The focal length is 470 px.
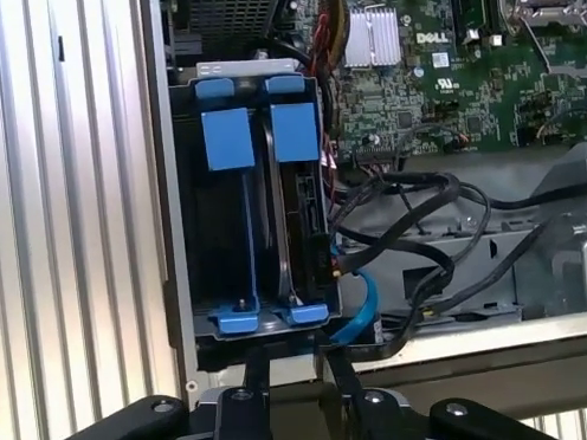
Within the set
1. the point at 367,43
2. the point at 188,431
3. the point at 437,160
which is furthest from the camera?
the point at 437,160

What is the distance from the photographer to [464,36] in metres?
0.37

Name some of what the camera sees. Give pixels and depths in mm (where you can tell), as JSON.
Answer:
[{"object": "dark slab", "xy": [298, 228], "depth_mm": 216}, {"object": "blue cable", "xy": [369, 305]}]

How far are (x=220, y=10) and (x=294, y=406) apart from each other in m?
0.21

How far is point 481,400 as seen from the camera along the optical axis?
21.4cm

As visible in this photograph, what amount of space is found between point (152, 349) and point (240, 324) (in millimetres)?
178

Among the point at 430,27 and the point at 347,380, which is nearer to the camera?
the point at 347,380

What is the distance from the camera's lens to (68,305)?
335 mm

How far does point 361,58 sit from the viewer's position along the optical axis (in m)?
0.36

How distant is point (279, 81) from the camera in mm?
208

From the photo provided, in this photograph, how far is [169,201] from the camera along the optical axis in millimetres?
190

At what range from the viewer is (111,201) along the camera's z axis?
347mm

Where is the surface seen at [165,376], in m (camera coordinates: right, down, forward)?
(-0.097, 0.119, 0.347)

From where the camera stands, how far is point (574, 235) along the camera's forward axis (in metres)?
0.24

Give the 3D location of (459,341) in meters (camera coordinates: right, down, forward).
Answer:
(0.074, 0.054, 0.213)

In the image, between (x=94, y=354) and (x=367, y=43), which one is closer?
(x=94, y=354)

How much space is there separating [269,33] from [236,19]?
0.226 feet

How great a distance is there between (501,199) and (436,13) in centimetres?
16.0
